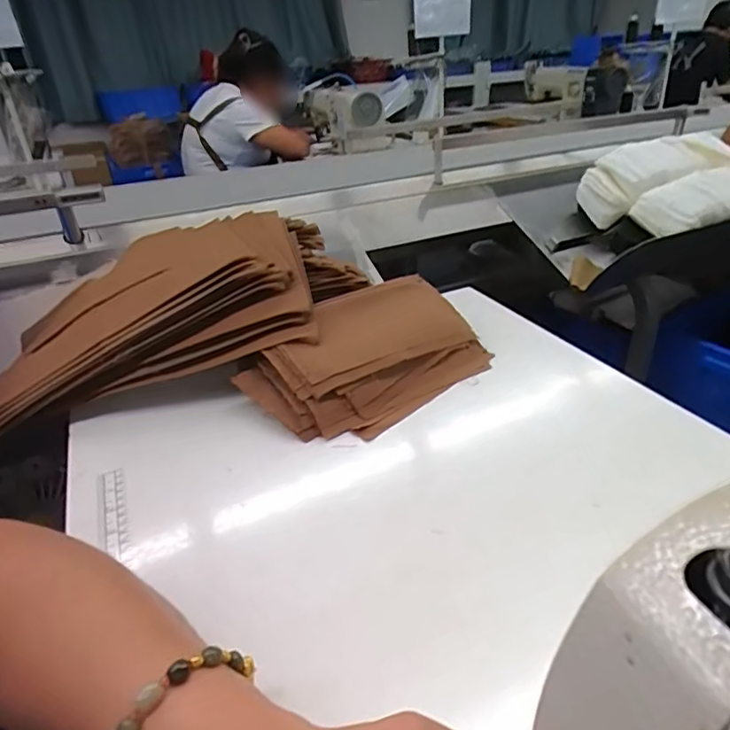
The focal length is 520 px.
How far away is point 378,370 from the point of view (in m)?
0.521

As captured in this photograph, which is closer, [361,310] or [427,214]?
[361,310]

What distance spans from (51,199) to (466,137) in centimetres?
78.5

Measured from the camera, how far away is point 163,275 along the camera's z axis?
580 millimetres

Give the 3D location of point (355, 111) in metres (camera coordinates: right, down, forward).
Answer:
(-0.032, -0.862, 1.771)

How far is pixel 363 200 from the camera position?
104.7cm

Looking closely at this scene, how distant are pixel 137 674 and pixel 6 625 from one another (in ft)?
0.239

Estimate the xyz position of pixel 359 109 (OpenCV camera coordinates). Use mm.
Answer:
(-19, -865, 1766)

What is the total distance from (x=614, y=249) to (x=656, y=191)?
130 millimetres

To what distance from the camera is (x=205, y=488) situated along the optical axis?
0.459 meters

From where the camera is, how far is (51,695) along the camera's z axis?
0.248 m

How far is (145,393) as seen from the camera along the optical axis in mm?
537

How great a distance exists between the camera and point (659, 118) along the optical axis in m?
1.288

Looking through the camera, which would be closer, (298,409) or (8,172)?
(298,409)

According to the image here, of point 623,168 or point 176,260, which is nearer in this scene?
point 176,260

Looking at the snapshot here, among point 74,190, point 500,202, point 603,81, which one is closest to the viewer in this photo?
point 74,190

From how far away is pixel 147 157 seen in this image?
7.411ft

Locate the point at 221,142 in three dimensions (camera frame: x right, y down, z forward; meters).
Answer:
(-0.497, -0.770, 1.802)

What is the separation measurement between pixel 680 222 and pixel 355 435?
0.819 m

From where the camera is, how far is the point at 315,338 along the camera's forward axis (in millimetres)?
531

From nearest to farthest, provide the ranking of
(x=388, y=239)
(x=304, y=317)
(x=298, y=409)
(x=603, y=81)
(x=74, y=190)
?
(x=298, y=409) → (x=304, y=317) → (x=74, y=190) → (x=388, y=239) → (x=603, y=81)

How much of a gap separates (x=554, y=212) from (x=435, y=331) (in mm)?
724

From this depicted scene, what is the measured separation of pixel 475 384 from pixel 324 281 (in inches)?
8.75
